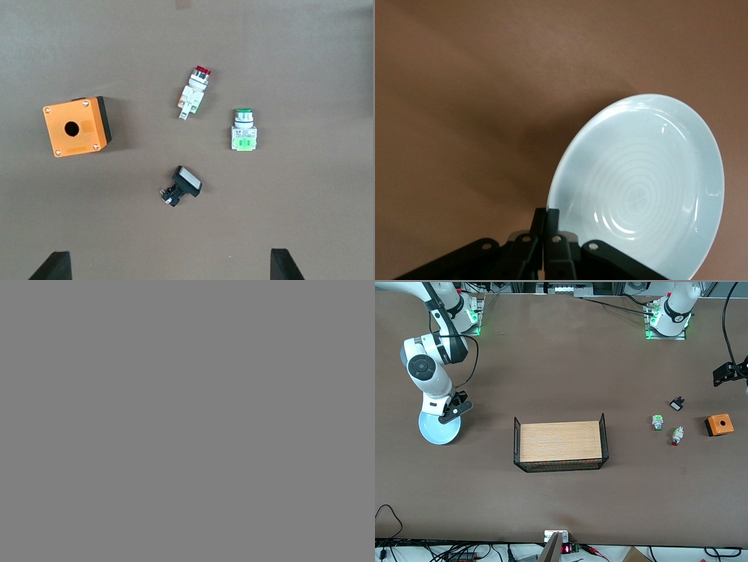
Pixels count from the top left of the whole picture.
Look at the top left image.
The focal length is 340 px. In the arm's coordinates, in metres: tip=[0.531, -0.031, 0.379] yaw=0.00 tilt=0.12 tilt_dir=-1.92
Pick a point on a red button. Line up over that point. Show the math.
Red button: pixel (194, 90)
Spot straight below the gripper: (197, 121)
Gap right in the image ≈ -0.004 m
Gap up in the image ≈ 0.052 m
Image right, in the arm's axes = (cos(yaw), sin(yaw)) = (cos(0.00), sin(0.00)) = (1.000, 0.000)
Image up, in the arm's axes = (-sin(yaw), cos(yaw)) = (0.000, 1.000)
Move = gap right × image right + gap up × image up = -0.004 × (1.000, 0.000) + 0.052 × (0.000, 1.000) = (-0.004, 0.052) m
Target = tip + move = (0.531, -0.031) + (-0.004, 0.052) = (0.527, 0.021) m
Length of the move = √((-0.004)² + 0.052²) = 0.052 m
Lined up before the move (within 0.02 m)? 0.052 ≥ 0.02, so no
